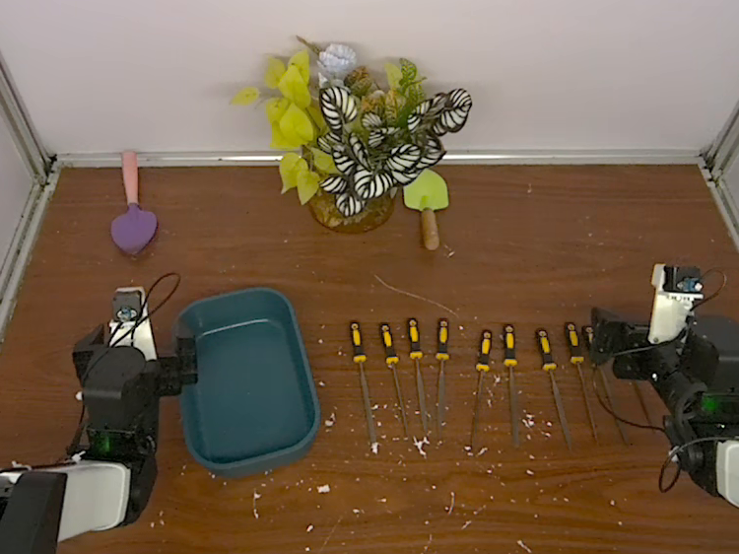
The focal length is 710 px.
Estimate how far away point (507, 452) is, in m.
0.910
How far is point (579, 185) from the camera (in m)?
1.206
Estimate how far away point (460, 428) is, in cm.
93.2
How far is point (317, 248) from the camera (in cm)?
114.0
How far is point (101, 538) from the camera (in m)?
0.848
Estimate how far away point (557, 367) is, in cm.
97.5
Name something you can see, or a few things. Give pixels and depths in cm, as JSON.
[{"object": "potted artificial plant", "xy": [347, 137], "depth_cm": 90.1}, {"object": "green trowel wooden handle", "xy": [430, 194], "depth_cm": 119.3}]
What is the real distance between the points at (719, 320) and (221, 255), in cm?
69.9
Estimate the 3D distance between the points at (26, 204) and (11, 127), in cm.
14.7
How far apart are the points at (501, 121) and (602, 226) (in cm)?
23.8
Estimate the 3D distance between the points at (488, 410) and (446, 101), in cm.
41.5
